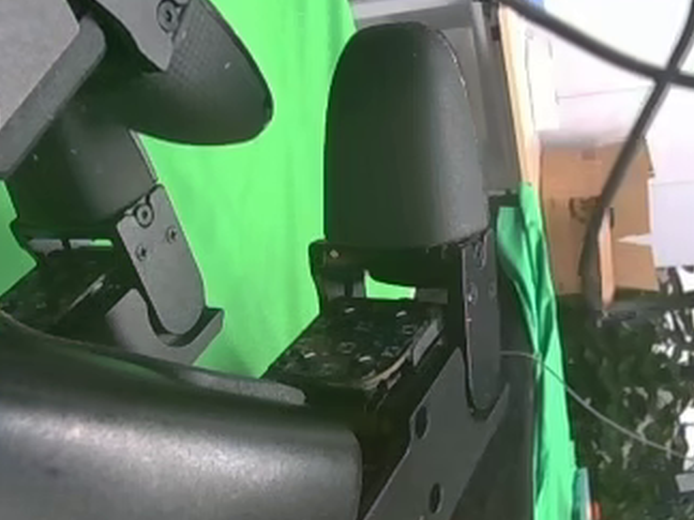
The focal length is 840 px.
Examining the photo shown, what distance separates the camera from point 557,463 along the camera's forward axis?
122.5cm

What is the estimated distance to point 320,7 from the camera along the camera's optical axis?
2.012ft

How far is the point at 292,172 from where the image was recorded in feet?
1.799

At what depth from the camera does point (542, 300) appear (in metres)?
1.173

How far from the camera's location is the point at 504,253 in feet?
3.884

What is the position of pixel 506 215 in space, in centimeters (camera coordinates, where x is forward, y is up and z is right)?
(125.3, 6.8, 24.1)

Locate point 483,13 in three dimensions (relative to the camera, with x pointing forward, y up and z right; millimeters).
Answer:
(1898, 568, 313)

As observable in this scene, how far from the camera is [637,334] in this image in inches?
136.89

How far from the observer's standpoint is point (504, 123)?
6.778 feet

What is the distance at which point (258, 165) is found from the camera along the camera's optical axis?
495 mm

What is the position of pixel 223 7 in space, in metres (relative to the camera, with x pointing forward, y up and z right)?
(0.453, 0.138, -0.067)

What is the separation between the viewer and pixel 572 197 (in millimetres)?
2182
